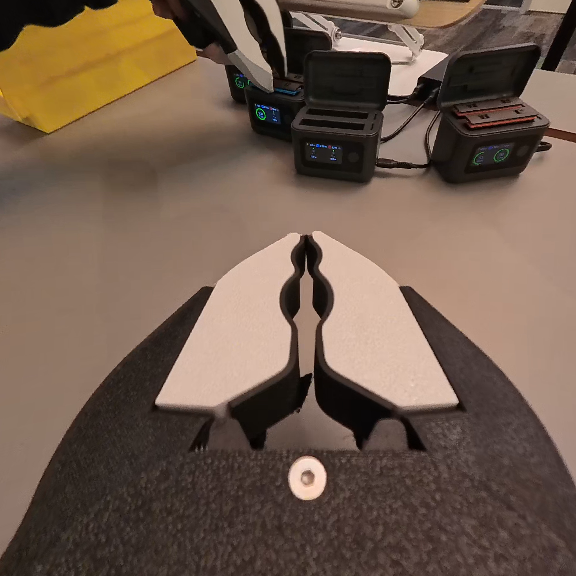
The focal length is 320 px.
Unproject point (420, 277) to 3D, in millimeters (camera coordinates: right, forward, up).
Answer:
(95, 217, 9)

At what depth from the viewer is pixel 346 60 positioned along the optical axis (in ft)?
0.801

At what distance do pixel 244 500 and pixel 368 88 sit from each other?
0.304 m

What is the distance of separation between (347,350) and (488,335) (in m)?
0.156

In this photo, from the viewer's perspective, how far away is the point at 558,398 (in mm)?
165

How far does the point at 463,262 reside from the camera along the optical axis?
0.220m

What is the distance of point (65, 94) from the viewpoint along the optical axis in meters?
0.382

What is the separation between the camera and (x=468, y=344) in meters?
0.076

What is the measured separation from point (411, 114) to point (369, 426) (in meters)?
0.360

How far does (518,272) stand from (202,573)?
24.3 centimetres

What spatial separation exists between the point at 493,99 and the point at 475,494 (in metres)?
0.309

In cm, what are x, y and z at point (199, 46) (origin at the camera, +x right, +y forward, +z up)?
(-7.5, 25.6, 20.9)

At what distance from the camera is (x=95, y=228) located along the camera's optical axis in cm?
28.2

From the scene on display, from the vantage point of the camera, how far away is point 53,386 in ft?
0.670

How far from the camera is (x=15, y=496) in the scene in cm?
17.4

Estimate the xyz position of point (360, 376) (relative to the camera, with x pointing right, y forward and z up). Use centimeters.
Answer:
(1.6, 7.1, -1.9)

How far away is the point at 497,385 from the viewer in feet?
0.221

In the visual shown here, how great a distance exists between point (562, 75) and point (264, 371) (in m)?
0.550
